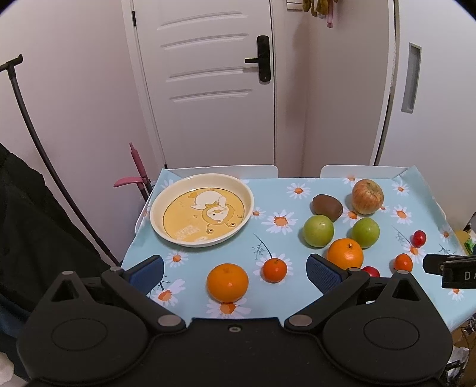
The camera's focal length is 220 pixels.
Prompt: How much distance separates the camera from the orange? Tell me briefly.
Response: 286 millimetres, roughly.

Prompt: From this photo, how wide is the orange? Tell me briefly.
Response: The orange: about 57 millimetres.

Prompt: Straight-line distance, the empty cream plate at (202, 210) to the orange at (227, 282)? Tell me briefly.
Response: That's roughly 198 millimetres.

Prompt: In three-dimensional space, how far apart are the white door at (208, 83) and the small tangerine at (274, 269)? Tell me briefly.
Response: Estimated: 1164 millimetres.

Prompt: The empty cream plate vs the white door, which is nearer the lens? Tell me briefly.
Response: The empty cream plate, it seems.

